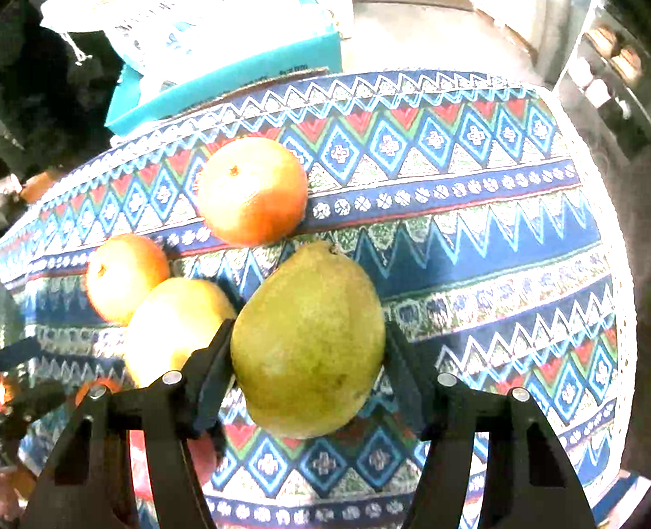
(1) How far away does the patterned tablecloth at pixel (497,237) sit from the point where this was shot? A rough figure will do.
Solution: about 16 cm
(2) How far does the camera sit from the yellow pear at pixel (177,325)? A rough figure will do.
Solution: about 11 cm
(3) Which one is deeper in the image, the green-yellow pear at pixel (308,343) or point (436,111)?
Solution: point (436,111)
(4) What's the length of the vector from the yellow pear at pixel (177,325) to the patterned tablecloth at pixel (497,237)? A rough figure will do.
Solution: about 20 cm
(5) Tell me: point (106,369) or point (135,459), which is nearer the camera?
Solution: point (135,459)
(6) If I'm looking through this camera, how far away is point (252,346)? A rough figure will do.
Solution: about 8 cm
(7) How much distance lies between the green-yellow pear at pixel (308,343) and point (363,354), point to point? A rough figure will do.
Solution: about 2 cm
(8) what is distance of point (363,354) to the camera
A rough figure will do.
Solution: about 9 cm
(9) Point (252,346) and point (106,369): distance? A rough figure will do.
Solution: about 19 cm
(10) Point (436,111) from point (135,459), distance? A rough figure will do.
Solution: about 31 cm
